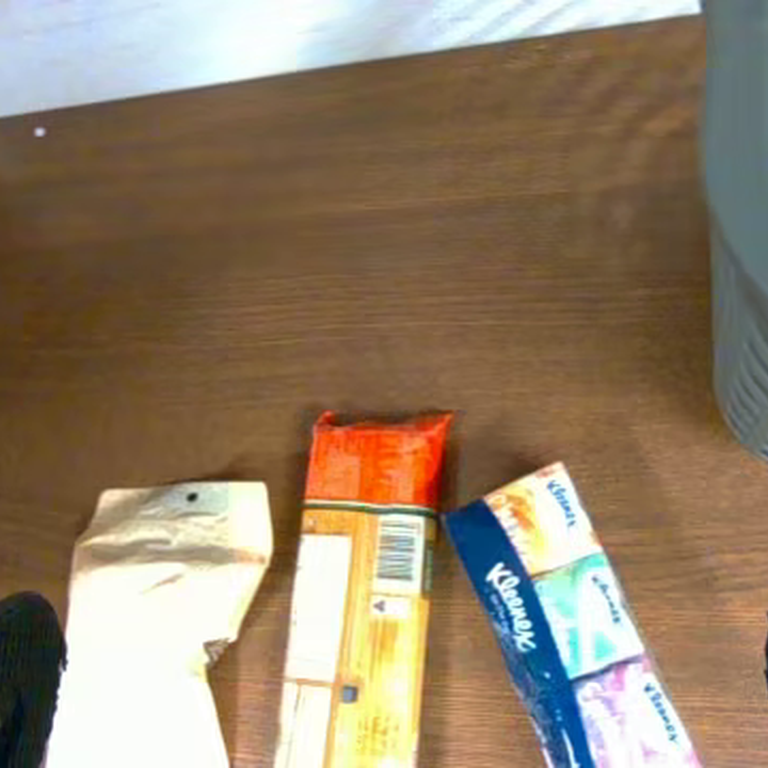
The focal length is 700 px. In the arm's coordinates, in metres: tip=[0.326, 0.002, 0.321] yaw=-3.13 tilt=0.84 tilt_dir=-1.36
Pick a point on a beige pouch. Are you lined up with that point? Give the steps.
Beige pouch: at (167, 619)
Going straight down, the gripper lands at: (545, 645)
Error right in the image: about -0.222 m
Error up in the image: about 0.013 m
Image right, in the arm's axes = (cos(yaw), sin(yaw)) = (cos(-3.13), sin(-3.13)) = (-1.000, -0.012)
Image up, in the arm's axes = (-sin(yaw), cos(yaw)) = (0.012, -1.000)
Move = error right * image right + error up * image up = -0.222 * (-1.000, -0.012) + 0.013 * (0.012, -1.000) = (0.222, -0.010) m
Goal = tip + move = (0.326, 0.002) + (0.222, -0.010) = (0.548, -0.008) m
Distance to move = sqrt(0.222^2 + (-0.010)^2) = 0.222 m
Lined up (within 0.02 m)? 0.222 >= 0.02, so no
